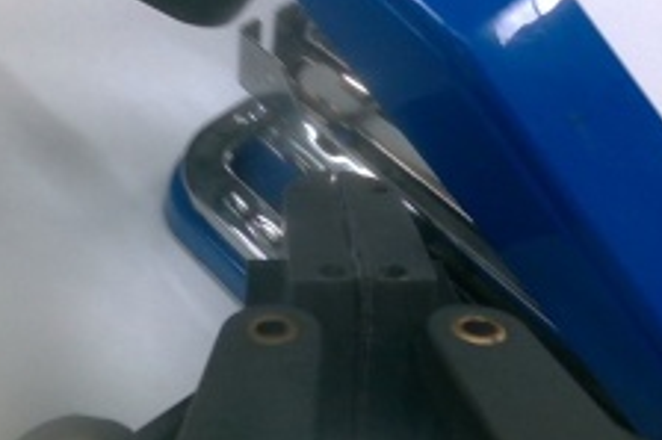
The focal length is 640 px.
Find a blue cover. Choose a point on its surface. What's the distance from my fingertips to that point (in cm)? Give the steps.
Where the fingertips would meet: at (327, 222), depth ≈ 11.2 cm
Blue cover: at (450, 16), depth ≈ 7.9 cm
Ahead = object depth − fingertip depth = 7.9 − 11.2 = -3.3 cm
Right of the fingertips ≈ 1.2 cm
Down from the fingertips ≈ -2.7 cm
Straight-line distance = √(ahead² + right² + down²) = √((-3.3)² + 1.2² + (-2.7)²) = 4.4 cm
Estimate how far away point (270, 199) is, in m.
0.123
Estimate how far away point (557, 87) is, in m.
0.080
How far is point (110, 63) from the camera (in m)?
0.171
